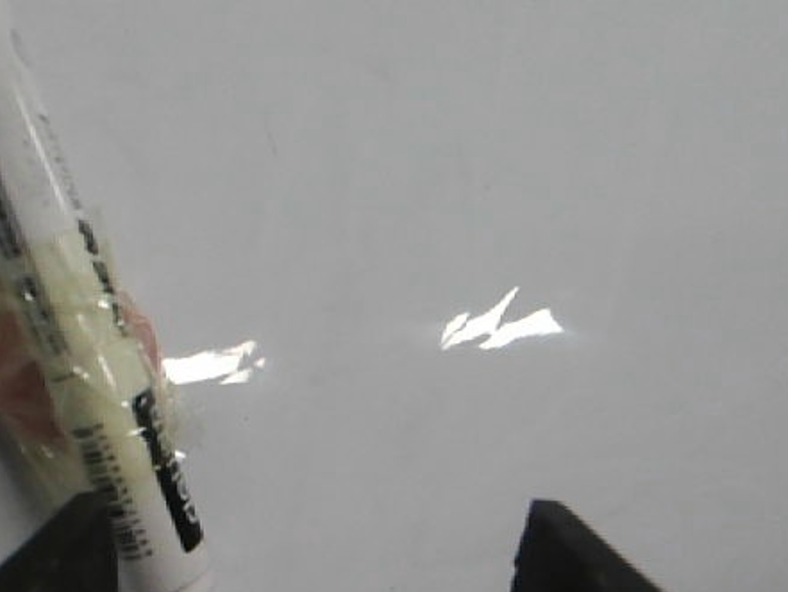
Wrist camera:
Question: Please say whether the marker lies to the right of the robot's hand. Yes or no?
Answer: No.

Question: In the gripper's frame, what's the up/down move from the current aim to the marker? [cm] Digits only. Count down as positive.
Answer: -2.8

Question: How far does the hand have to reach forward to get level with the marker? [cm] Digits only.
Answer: 3.8

